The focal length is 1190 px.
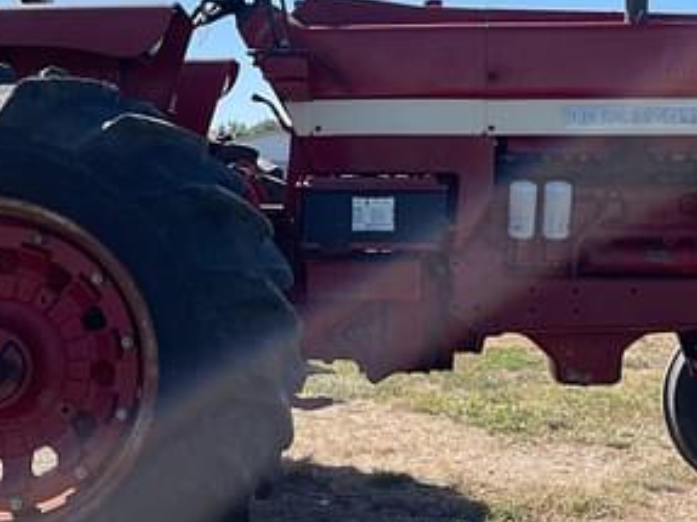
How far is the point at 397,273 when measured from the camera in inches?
161

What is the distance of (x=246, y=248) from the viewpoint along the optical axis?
3222 millimetres

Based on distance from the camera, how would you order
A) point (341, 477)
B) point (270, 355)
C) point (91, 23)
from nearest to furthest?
point (270, 355) → point (91, 23) → point (341, 477)

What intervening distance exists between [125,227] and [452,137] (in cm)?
138

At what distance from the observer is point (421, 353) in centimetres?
417

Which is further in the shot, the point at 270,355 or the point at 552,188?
the point at 552,188

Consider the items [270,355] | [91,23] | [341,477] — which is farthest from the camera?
[341,477]

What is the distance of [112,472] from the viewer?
321cm

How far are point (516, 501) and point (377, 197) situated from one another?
5.05 ft

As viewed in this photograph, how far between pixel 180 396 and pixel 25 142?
31.3 inches

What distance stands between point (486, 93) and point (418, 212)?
0.47 meters

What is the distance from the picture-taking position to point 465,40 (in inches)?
159

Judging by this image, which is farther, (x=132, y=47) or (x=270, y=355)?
(x=132, y=47)

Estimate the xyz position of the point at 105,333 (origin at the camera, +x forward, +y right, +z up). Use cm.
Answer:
(333, -67, -20)

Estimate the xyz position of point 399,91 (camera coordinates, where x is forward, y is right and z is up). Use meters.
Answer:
(4.09, 0.18, 0.59)

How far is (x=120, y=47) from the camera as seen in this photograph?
3.82 m

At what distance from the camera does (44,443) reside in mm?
3362

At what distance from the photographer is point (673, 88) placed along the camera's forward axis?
159 inches

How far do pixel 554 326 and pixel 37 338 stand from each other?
177 centimetres

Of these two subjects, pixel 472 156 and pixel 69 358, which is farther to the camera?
pixel 472 156

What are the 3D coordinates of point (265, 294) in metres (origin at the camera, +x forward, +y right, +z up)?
(3.18, -0.22, -0.09)

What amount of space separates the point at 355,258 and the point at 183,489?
1191 mm

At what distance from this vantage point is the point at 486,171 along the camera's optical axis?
411 cm
